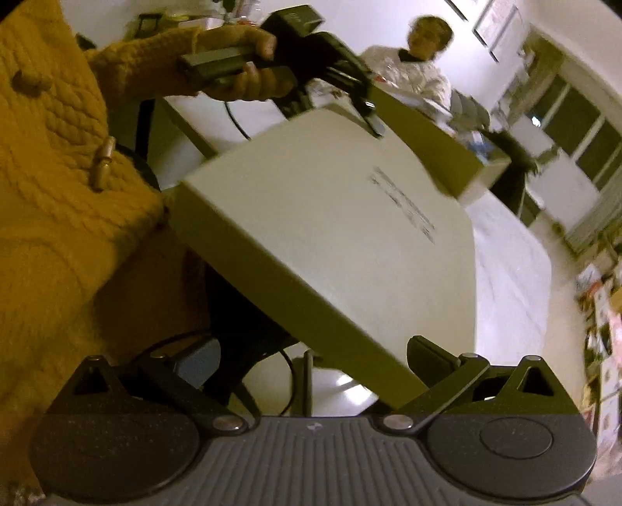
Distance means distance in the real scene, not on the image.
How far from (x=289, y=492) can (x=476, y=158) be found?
1.507ft

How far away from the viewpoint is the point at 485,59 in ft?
6.196

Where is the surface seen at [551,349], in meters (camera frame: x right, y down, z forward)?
(1.770, 0.591, 1.598)

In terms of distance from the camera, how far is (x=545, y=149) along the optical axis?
124.43 inches

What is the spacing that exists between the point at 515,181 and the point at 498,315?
36.88 inches

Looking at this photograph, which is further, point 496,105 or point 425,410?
point 496,105

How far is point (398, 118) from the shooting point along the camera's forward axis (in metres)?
0.428

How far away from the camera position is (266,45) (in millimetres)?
235

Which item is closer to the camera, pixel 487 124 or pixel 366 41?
pixel 366 41

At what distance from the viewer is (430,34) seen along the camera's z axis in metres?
0.899

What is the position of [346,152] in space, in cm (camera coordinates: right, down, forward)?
(2.9, -11.3, 26.2)

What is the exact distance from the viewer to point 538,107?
2.974 meters

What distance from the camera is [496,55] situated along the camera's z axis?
1921mm

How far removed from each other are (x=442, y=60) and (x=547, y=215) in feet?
11.253

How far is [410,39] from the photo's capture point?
0.962 metres

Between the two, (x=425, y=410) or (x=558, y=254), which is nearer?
(x=425, y=410)

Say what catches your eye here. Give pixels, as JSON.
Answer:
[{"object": "lid", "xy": [334, 241]}, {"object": "yellow knitted sleeve", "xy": [145, 64]}]

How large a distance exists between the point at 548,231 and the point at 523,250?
4018mm
